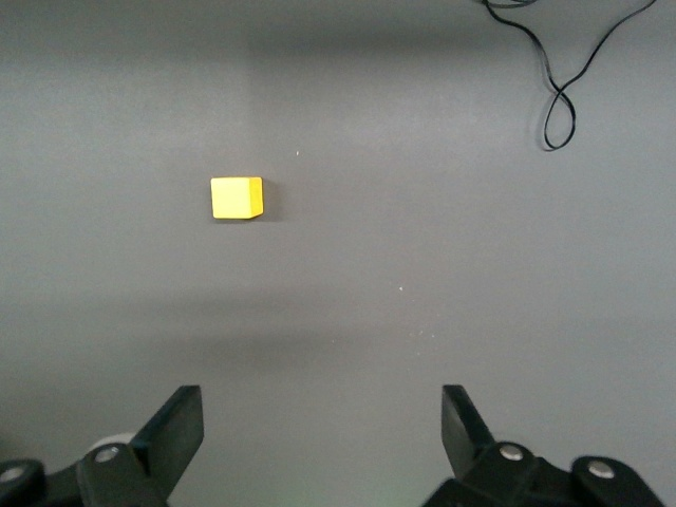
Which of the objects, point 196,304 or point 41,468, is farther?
point 196,304

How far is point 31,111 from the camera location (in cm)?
54.2

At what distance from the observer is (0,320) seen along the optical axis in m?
0.598

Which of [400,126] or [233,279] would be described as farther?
[233,279]

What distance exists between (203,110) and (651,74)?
0.581m

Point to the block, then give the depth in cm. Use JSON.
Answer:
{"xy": [236, 198], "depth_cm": 50.8}

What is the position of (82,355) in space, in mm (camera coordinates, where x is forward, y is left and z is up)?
(607, 386, -150)

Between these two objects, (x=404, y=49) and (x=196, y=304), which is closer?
(x=404, y=49)

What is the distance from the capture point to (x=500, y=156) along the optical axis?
1.777 feet

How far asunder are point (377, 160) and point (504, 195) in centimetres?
17.8

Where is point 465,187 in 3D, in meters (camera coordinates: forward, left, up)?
(0.550, -0.168, 0.091)

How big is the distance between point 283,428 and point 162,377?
0.652 feet

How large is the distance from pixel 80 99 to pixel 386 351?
541 millimetres

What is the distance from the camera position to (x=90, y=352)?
23.83 inches

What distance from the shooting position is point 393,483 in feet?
2.093

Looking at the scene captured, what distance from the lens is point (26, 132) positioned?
0.547 m

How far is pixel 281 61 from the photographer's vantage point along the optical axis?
0.524 meters

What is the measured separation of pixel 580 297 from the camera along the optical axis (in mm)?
576
